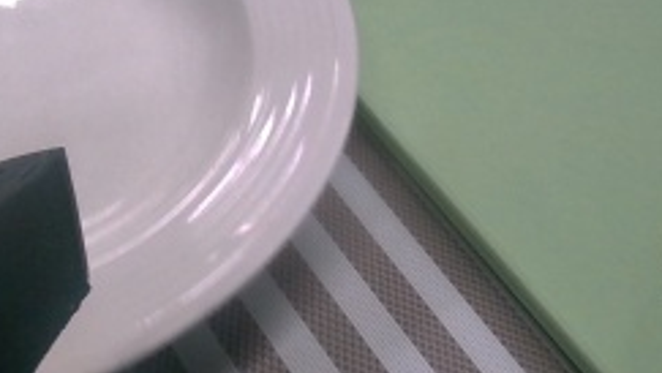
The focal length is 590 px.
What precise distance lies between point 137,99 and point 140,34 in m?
0.027

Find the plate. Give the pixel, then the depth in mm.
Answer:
(36, 72), 191 mm

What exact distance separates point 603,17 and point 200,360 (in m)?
0.212

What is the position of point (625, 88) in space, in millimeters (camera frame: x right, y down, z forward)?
(115, -38, 232)

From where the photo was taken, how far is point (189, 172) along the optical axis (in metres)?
0.169

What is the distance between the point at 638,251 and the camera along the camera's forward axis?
195 millimetres

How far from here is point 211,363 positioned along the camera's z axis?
0.516 ft

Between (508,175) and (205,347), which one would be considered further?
(508,175)

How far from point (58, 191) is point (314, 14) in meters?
0.121

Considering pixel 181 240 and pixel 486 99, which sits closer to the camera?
pixel 181 240

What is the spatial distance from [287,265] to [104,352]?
0.065 meters

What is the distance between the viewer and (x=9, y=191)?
0.236 feet

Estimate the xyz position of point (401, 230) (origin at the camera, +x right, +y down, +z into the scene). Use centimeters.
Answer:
(2.3, 1.4, 18.8)

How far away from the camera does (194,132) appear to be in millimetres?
183

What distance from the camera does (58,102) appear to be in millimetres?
187

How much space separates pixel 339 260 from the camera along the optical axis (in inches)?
7.06

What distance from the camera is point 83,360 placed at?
0.391ft

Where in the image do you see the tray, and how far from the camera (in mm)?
(606, 102), 228 mm

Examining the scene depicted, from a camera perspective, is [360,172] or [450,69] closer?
[360,172]
